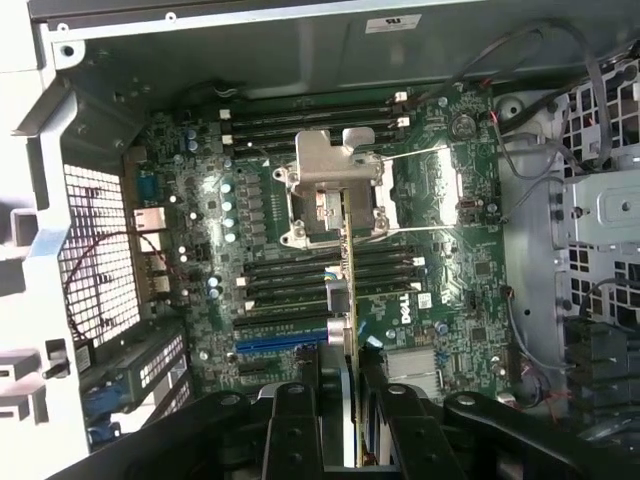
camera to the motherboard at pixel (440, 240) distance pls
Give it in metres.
0.342

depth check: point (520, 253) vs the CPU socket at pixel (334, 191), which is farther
point (520, 253)

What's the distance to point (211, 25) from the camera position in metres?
0.183

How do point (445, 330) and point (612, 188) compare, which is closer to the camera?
point (612, 188)

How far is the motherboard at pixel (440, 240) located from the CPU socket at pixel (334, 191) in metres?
0.225

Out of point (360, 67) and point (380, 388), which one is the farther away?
point (360, 67)

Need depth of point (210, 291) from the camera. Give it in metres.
0.331

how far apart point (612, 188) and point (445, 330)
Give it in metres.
0.163

